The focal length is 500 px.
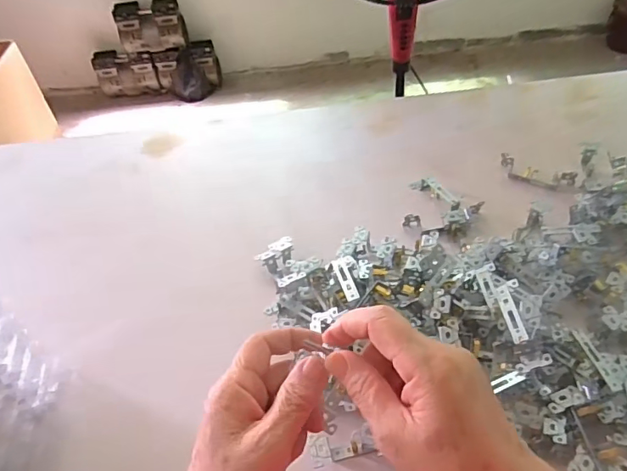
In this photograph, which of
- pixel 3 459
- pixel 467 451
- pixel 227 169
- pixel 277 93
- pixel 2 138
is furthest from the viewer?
pixel 277 93

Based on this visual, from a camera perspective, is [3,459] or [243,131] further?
[243,131]

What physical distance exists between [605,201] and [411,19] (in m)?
0.729

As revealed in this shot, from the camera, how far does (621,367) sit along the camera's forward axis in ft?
1.441

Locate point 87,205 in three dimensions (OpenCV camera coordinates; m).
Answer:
(-0.313, -0.036, 0.724)

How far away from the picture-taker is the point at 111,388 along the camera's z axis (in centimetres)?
68.0

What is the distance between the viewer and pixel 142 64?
2.587 metres

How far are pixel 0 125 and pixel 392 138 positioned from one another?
5.578 ft

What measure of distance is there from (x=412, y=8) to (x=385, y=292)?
34.32 inches

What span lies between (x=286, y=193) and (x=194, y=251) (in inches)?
6.42

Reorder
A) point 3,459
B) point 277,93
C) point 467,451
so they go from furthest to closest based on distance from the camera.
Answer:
point 277,93 > point 3,459 > point 467,451

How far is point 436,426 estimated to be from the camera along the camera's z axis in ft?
0.820

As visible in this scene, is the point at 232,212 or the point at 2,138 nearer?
the point at 232,212

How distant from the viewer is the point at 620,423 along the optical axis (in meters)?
0.418

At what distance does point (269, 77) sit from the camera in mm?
2776

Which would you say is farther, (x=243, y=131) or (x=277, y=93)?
(x=277, y=93)

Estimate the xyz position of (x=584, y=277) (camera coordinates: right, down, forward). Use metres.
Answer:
(0.306, 0.048, 0.540)

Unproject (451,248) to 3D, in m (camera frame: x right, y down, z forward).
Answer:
(0.175, 0.018, 0.617)

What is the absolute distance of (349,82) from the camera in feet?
8.698

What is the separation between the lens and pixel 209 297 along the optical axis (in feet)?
2.463

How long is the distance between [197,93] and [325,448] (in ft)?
8.092

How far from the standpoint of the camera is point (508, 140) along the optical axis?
763mm

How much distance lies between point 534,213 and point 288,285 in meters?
0.334
